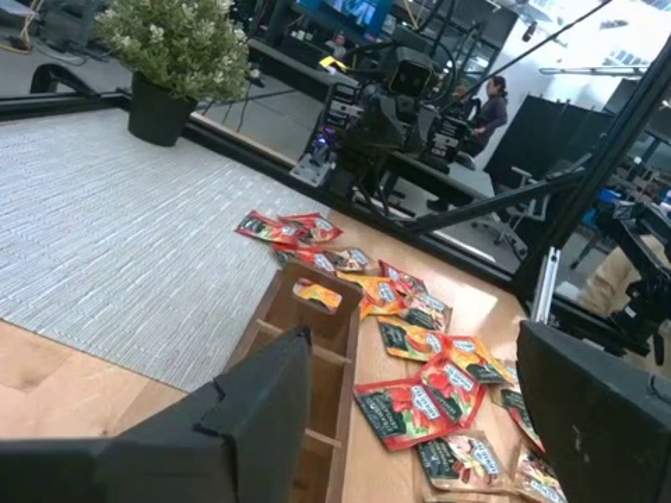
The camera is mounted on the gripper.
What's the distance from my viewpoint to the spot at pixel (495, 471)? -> around 34cm
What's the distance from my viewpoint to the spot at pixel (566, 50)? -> around 419cm
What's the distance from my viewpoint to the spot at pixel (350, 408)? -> around 27cm
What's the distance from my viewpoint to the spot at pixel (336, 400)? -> around 29cm
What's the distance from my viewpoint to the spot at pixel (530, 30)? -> around 383cm
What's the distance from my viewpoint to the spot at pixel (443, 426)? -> around 36cm
